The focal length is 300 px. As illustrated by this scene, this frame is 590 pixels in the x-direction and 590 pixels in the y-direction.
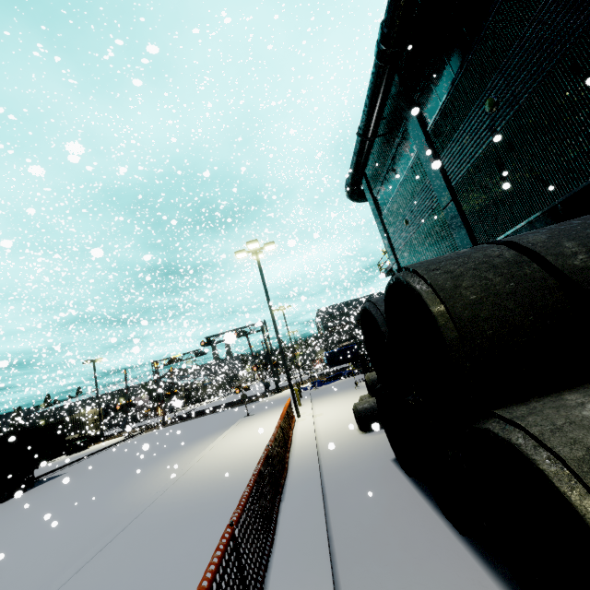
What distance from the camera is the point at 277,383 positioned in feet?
115

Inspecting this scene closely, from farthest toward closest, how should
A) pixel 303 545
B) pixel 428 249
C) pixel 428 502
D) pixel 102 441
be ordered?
pixel 102 441, pixel 428 249, pixel 428 502, pixel 303 545

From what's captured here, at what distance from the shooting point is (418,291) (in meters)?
3.35

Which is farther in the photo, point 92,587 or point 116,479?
point 116,479

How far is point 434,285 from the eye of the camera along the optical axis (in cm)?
321

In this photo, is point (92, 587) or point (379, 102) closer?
point (92, 587)

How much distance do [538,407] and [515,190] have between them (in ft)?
31.0

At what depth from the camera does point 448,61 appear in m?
10.9

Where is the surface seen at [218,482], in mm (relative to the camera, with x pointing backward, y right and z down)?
(-8789, -2266, 5589)

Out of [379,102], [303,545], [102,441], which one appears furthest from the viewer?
[102,441]

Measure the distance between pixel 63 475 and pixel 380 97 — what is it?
1193 inches

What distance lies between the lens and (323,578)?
3.80 m

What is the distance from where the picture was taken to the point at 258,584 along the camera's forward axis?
4.04 metres

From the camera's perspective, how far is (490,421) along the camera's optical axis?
2738 millimetres

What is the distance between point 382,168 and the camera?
736 inches

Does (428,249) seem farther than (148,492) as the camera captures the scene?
Yes

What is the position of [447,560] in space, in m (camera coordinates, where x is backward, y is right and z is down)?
(-3.73, 1.93, 3.36)

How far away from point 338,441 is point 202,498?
4.55 m

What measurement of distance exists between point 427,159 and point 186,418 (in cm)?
3665

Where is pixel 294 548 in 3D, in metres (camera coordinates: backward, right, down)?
(-4.62, -0.01, 3.97)

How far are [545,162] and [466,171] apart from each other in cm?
332

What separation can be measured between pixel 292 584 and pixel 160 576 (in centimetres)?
256

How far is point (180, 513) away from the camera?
24.0 ft
